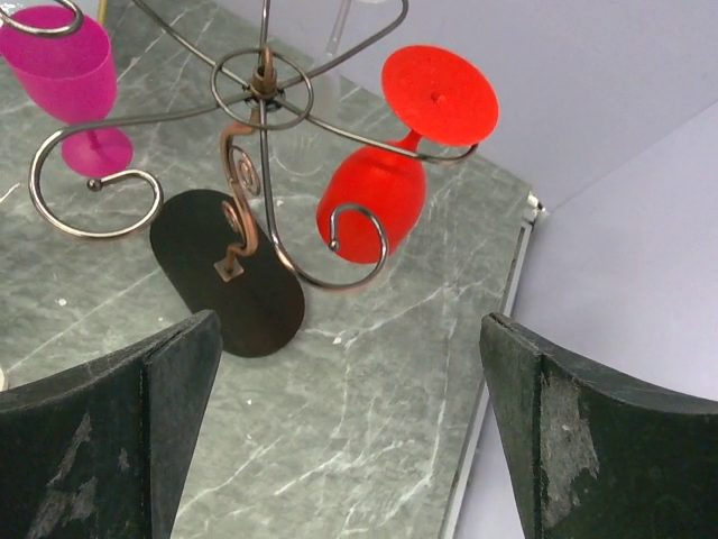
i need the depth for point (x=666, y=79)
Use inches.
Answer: 19.6
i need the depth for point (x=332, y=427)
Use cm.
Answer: 50.1
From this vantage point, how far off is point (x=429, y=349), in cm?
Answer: 57.3
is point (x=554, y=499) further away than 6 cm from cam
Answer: Yes.
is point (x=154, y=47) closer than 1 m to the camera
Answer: Yes.
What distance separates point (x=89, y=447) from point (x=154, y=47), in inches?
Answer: 26.4
